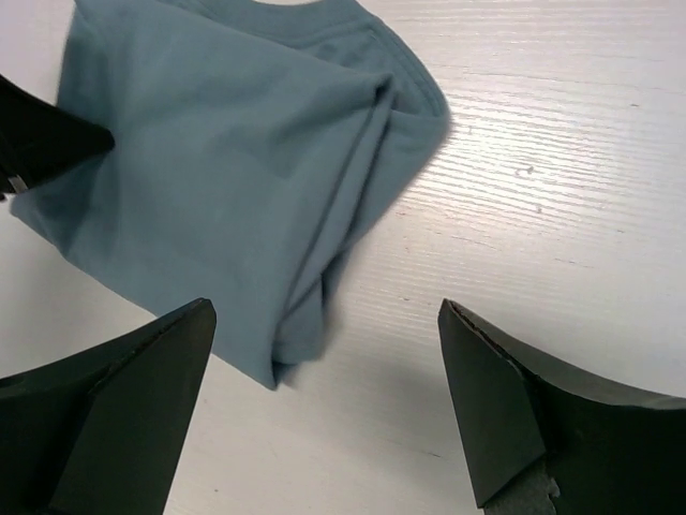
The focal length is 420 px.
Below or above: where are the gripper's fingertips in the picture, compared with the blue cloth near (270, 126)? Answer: below
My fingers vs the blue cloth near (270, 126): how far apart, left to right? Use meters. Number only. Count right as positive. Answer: -0.042
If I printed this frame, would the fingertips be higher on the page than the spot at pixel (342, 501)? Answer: yes
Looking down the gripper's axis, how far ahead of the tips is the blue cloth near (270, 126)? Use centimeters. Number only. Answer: 16.1
